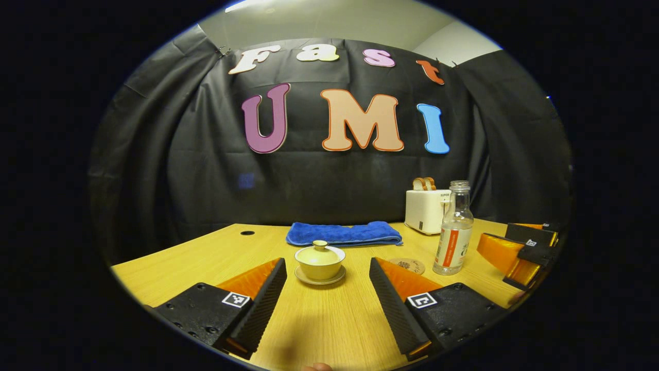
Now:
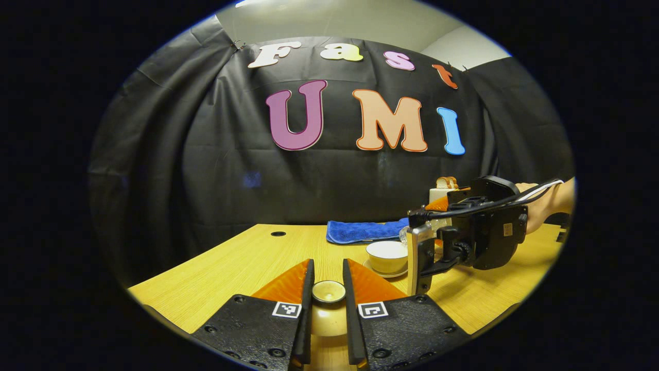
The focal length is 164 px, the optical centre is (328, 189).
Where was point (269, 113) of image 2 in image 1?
[244, 118]
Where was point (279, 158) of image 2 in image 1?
[253, 161]
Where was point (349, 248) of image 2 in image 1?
[303, 249]
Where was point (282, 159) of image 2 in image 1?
[255, 162]
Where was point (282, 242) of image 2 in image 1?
[249, 240]
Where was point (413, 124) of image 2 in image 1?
[387, 123]
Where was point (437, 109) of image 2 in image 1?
[417, 106]
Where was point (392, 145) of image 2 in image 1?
[362, 145]
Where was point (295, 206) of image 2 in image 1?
[268, 207]
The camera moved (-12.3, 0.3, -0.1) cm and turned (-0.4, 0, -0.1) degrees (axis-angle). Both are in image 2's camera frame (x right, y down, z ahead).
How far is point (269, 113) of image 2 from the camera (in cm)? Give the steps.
Match in image 1: (244, 118)
Lens distortion: too large to triangulate
Estimated depth ≈ 60.6 cm
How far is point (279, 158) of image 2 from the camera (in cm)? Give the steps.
Match in image 1: (253, 161)
Lens distortion: too large to triangulate
Estimated depth ≈ 64.5 cm
